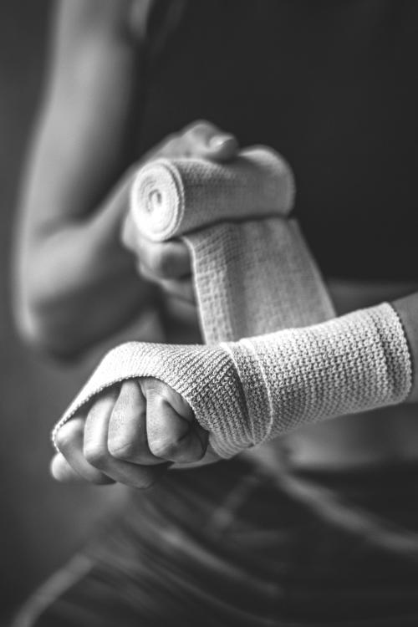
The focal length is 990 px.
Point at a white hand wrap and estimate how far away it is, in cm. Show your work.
Pixel: (272, 376)
Endpoints: (72, 404), (410, 364)
Apparent size = sqrt((410 - 72)^2 + (404 - 364)^2) = 340 px
Actual size ≈ 20.0 cm
Depth = focal length * actual size / apparent size = 990 * 20.0 / 340 = 58.2 cm
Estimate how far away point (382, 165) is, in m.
0.84
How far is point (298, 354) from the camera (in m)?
0.58
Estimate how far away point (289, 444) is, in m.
0.85
